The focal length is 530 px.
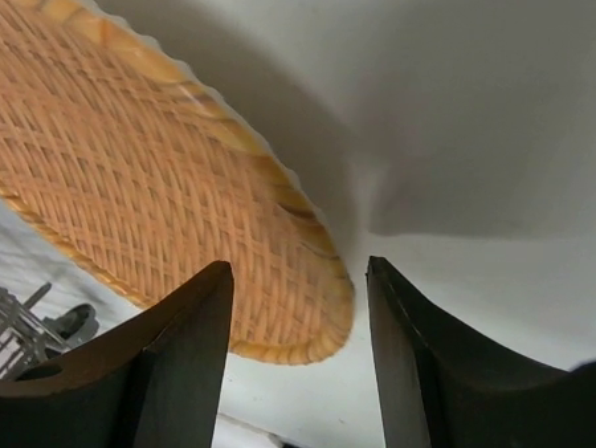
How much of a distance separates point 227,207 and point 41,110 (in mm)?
74

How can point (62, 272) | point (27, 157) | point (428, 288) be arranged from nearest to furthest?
1. point (428, 288)
2. point (27, 157)
3. point (62, 272)

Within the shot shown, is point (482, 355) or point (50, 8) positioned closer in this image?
point (482, 355)

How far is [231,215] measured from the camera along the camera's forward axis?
0.173 metres

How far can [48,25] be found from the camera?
13.0 cm

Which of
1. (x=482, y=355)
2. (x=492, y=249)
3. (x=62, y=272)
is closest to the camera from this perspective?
(x=482, y=355)

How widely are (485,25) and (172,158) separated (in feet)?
0.343

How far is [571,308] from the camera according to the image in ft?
0.462

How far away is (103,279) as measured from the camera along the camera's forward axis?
0.255m

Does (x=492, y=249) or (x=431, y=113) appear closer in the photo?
(x=431, y=113)

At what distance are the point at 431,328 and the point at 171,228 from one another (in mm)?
139

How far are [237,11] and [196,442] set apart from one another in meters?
0.094

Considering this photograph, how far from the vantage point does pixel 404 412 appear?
0.294ft

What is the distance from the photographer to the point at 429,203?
0.137 m

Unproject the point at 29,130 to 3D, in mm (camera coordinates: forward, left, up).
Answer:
(194, 99, 35)

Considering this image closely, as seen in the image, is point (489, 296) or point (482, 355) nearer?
point (482, 355)

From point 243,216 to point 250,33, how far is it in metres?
0.062

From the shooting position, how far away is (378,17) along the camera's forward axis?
0.336ft

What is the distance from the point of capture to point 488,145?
0.372 ft

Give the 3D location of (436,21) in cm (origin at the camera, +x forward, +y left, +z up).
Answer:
(9.7, -2.6, 3.9)

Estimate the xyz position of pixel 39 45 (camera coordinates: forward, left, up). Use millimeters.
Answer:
(143, 71, 49)

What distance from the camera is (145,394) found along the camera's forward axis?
0.079 m

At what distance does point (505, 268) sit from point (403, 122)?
53 mm
